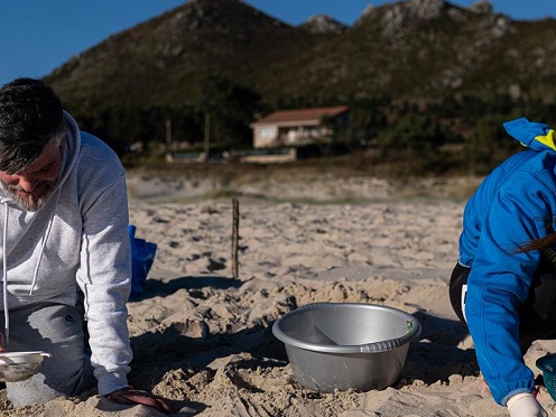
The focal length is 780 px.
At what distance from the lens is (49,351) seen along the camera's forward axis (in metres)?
2.75

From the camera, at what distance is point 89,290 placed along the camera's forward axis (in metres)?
2.77

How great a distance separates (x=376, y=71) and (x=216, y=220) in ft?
190

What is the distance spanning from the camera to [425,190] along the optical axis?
14.9m

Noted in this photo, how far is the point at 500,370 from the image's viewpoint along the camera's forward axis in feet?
7.47

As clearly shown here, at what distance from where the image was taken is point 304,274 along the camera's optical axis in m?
5.30

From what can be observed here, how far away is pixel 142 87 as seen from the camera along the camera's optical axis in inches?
2861

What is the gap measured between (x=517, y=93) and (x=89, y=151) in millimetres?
55055

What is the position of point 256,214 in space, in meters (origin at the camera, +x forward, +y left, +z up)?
(9.08, 0.26, -0.07)

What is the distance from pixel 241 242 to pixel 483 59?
60.9 m

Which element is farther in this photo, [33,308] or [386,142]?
[386,142]

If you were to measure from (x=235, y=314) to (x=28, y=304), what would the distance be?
141cm

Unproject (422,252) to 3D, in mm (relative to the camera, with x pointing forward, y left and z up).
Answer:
(6206, -1136, -349)

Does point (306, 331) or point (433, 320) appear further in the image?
point (433, 320)

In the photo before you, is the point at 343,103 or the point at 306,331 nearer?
the point at 306,331

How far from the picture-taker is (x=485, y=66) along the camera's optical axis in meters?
62.3

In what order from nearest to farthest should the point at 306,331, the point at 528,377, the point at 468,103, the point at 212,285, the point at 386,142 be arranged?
the point at 528,377, the point at 306,331, the point at 212,285, the point at 386,142, the point at 468,103

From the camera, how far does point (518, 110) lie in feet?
129

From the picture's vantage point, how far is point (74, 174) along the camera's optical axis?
8.87 feet

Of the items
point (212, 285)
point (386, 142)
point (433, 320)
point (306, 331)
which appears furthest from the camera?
point (386, 142)

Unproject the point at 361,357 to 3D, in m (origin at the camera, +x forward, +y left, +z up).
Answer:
(2.83, -0.30, -0.54)

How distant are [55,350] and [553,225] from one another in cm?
174

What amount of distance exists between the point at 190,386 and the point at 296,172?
16300 millimetres
